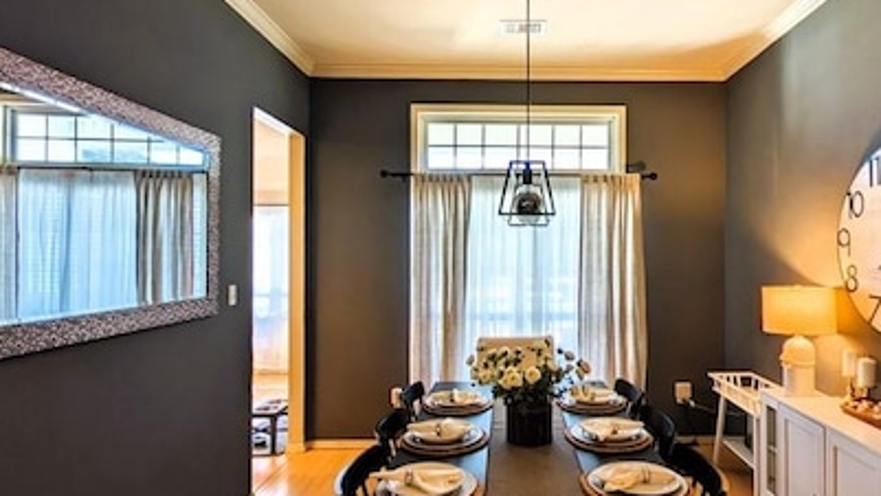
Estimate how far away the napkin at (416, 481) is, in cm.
179.1
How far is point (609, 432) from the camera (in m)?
2.275
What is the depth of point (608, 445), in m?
2.191
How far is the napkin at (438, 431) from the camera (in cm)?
227.4
